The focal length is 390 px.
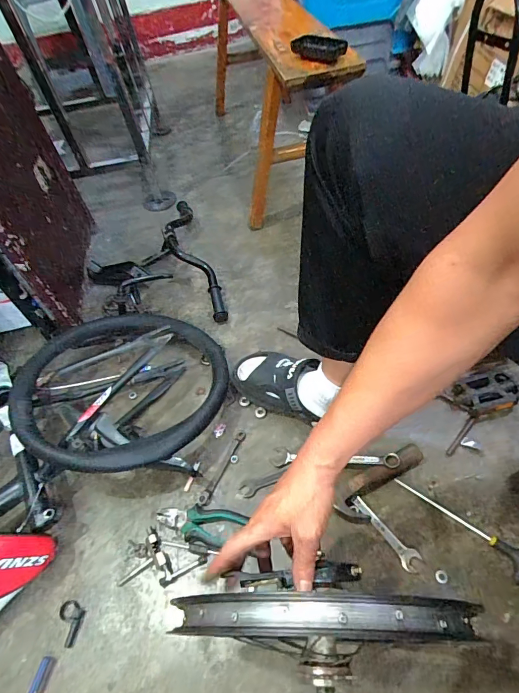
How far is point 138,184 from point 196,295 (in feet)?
1.659

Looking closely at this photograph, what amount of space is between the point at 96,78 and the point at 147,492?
4.670ft

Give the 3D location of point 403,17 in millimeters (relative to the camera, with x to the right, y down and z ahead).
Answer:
(487, -1110, 1323)

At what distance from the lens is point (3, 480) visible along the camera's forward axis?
733 mm

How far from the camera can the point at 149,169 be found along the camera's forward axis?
1237 mm

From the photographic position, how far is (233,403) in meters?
0.760

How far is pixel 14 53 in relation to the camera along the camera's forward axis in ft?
2.981

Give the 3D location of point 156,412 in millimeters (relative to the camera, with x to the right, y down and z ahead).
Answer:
(-202, 129, 768)

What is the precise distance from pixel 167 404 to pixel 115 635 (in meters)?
0.371

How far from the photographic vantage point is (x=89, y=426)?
65.4 centimetres

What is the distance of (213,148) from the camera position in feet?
4.404

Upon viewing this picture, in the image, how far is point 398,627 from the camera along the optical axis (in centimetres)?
29.4

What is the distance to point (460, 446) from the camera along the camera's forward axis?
668mm

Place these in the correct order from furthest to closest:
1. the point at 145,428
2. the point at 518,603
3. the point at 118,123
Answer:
the point at 118,123 > the point at 145,428 > the point at 518,603

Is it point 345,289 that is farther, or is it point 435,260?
point 345,289

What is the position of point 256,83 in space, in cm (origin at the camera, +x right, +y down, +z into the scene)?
(-1.1, -108.3, 161.5)

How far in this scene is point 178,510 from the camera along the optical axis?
63.5 centimetres

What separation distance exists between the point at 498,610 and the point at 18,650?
66.7 centimetres

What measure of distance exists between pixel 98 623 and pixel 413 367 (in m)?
0.582

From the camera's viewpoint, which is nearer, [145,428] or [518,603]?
[518,603]

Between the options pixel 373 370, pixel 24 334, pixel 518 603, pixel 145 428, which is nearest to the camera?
pixel 373 370

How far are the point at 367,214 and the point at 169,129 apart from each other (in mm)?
1283

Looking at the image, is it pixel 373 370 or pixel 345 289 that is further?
pixel 345 289
